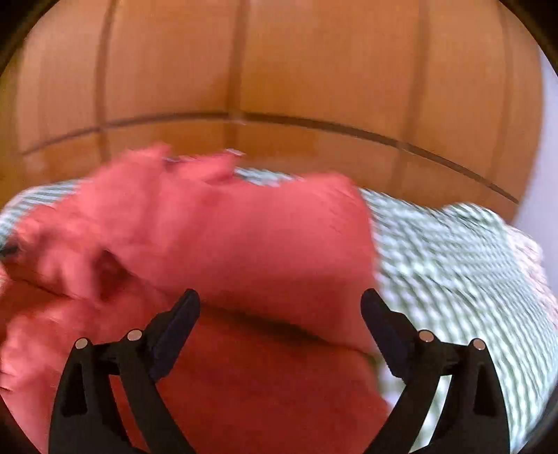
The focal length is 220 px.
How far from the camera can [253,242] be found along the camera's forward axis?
0.16 metres

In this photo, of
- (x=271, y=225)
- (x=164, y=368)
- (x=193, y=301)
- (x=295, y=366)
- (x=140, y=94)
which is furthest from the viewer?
(x=140, y=94)

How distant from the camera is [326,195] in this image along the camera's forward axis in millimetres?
189

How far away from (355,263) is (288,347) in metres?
0.08

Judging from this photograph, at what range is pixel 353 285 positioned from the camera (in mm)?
152

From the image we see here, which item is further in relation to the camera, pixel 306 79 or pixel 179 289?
pixel 306 79

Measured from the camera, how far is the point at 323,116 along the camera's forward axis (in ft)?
1.18

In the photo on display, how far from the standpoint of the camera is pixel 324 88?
0.32 metres

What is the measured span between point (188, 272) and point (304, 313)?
92 mm

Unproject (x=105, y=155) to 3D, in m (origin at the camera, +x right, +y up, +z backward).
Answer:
(-0.424, 0.201, -0.380)

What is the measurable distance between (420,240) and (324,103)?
0.985ft

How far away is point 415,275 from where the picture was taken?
0.764 ft

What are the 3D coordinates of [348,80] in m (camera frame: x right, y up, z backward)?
(0.134, 0.291, -0.305)

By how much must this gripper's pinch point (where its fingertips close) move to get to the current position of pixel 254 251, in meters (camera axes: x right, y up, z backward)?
(-0.017, 0.025, -0.030)

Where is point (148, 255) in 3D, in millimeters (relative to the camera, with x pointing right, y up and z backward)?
(-107, -15, -157)

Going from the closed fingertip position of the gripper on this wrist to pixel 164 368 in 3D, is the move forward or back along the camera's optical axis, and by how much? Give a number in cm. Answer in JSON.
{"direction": "back", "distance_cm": 6.6}

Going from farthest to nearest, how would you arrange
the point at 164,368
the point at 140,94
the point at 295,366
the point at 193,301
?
the point at 140,94 > the point at 295,366 > the point at 193,301 > the point at 164,368

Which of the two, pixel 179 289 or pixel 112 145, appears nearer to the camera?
pixel 179 289

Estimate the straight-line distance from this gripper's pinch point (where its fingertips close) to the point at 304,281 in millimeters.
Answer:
30

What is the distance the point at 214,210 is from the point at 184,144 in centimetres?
30.7

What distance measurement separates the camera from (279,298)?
149 millimetres

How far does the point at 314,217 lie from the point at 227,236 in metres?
0.07

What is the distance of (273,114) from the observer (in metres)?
0.36

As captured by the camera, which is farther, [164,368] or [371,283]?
[371,283]

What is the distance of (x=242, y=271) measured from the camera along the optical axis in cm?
15.4

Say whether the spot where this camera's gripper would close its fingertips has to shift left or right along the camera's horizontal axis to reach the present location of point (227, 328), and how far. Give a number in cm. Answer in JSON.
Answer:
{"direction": "left", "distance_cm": 3.7}

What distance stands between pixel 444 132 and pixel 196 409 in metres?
0.63
